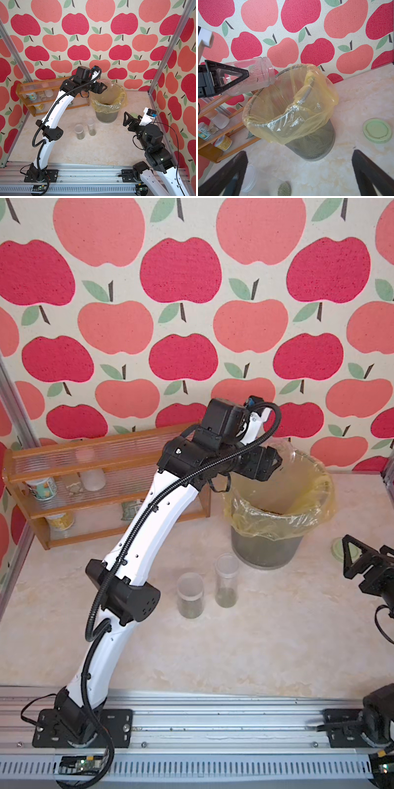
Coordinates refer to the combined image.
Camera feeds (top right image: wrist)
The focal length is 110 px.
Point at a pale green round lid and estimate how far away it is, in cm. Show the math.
Position in the image: (377, 130)
Opposite edges: (377, 118), (377, 143)
Apparent span = 143 − 118 = 25 px
Real span ≈ 8.4 cm
Depth = focal length × real span / apparent span = 110 × 8.4 / 25 = 37.0 cm
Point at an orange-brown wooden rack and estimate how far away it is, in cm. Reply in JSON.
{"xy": [208, 150], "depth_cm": 64.9}
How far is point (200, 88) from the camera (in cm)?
20.5
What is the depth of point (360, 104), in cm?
47.7
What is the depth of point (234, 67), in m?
0.231
